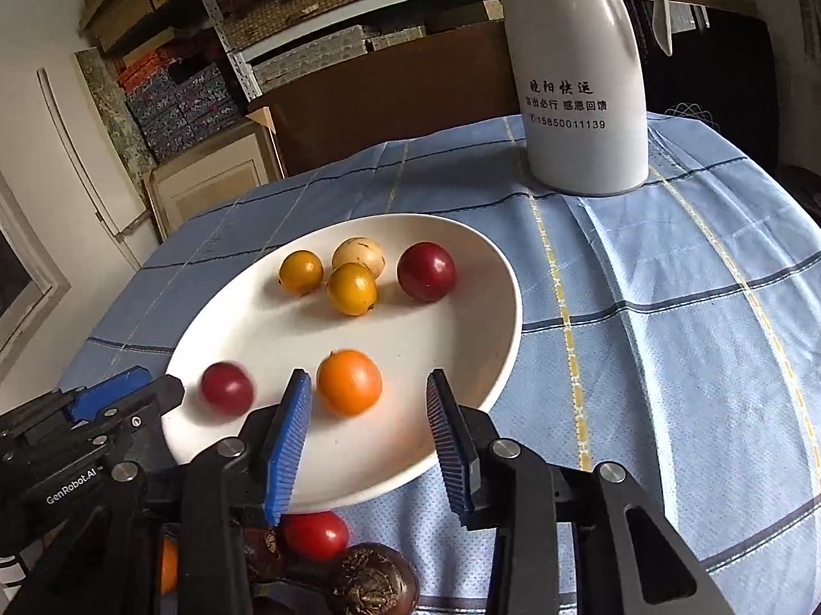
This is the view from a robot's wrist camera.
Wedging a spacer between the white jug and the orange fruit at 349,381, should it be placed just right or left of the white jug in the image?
left
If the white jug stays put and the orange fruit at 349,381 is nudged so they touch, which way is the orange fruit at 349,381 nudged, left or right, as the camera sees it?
right
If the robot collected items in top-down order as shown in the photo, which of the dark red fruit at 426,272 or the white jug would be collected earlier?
the white jug
